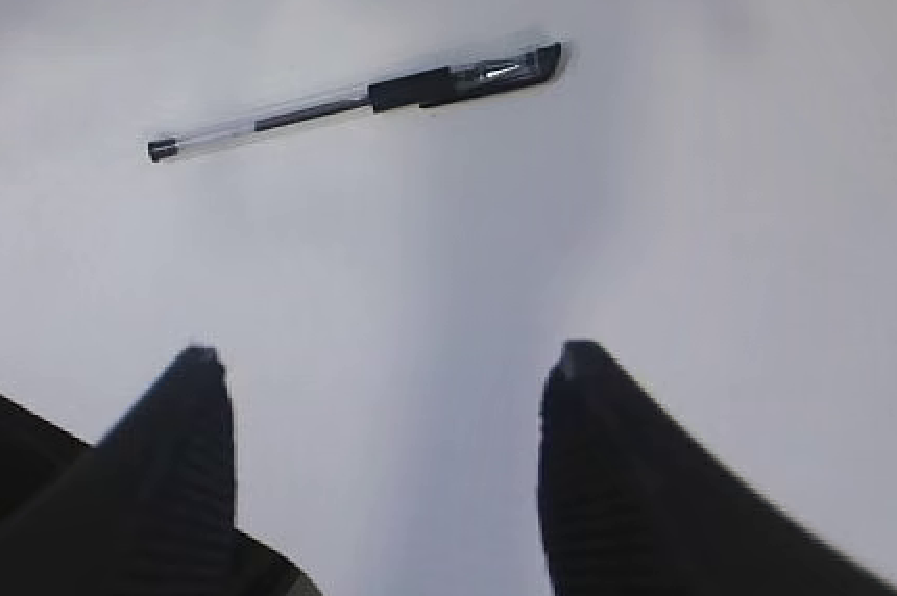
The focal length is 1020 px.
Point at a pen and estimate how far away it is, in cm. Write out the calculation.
Location: (449, 84)
Edges: (149, 147), (558, 62)
Size in the image = sqrt((558 - 149)^2 + (147 - 62)^2) = 418 px
Actual size ≈ 14.9 cm
Depth = focal length * actual size / size in the image = 1020 * 14.9 / 418 = 36.4 cm
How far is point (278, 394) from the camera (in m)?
0.368
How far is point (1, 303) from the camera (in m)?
0.385
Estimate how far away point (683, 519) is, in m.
0.080
